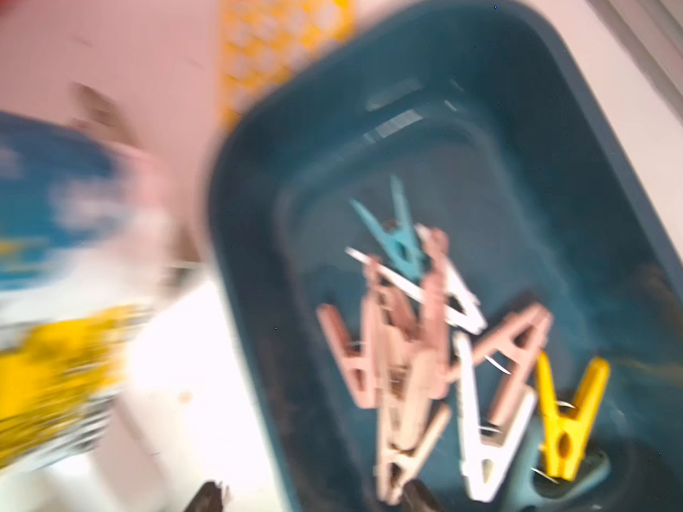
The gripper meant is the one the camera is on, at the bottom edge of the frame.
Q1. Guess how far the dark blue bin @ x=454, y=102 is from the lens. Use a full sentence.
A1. The dark blue bin is at a depth of 0.202 metres.

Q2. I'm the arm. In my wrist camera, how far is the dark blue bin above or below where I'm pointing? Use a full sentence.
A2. The gripper's vertical error to the dark blue bin, expressed in its own frame, is 0.087 metres up.

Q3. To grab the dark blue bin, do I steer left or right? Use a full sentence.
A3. The dark blue bin lies to the gripper's right.

